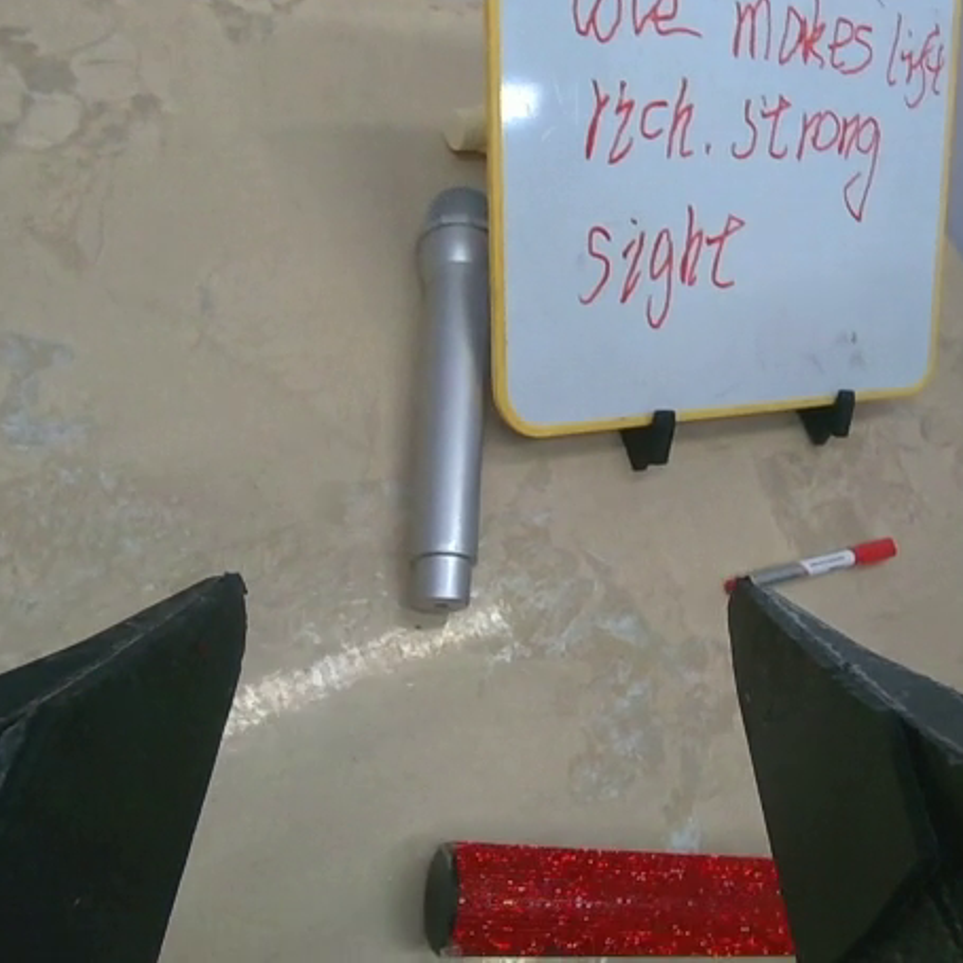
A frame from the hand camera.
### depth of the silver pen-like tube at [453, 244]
0.432m

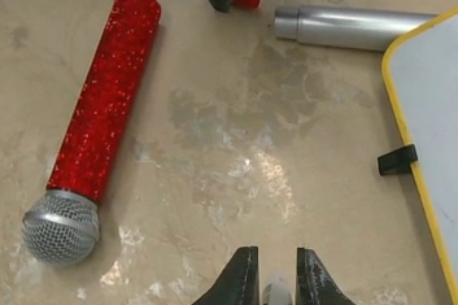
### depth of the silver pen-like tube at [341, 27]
0.420m

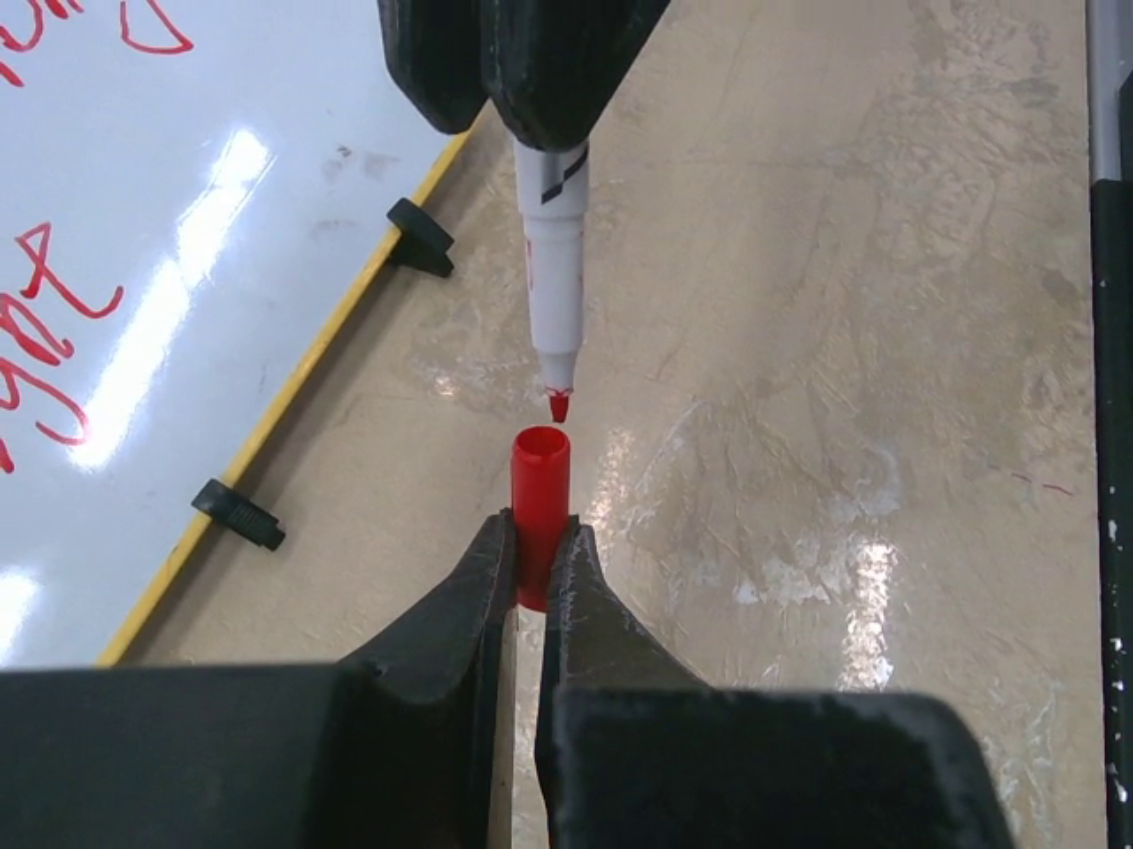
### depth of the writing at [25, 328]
0.257m

